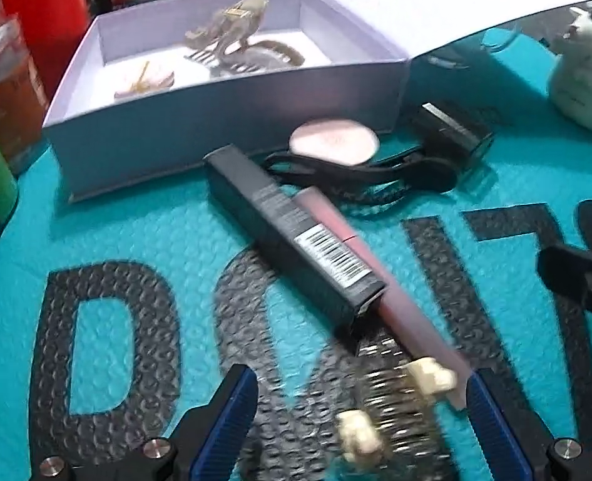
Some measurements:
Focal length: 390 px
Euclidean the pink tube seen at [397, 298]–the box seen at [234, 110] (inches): 5.4
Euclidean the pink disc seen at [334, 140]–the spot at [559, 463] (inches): 7.6
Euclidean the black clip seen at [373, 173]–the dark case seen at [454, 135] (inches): 2.6
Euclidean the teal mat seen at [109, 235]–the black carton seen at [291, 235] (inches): 4.3
